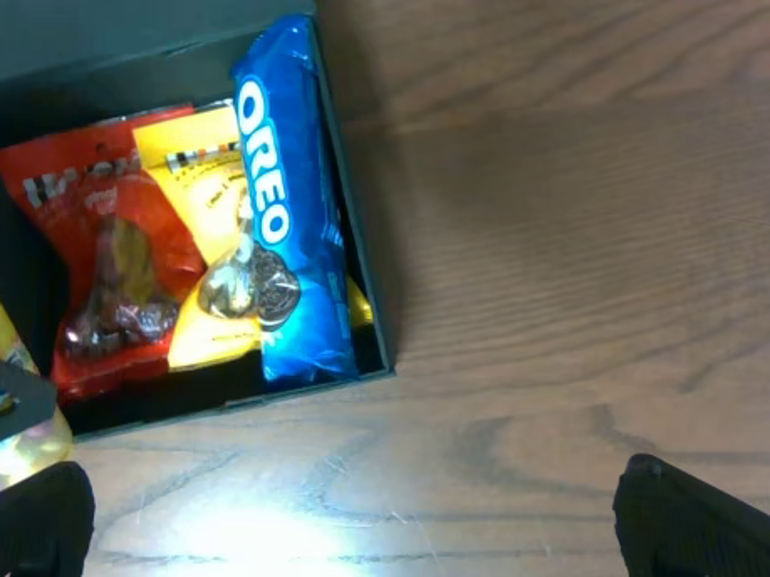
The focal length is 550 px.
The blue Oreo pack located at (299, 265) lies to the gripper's left.
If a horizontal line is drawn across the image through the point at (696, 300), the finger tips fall below it.
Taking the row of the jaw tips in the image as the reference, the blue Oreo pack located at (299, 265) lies above it.
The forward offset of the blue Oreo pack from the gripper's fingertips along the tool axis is 6.3 inches.
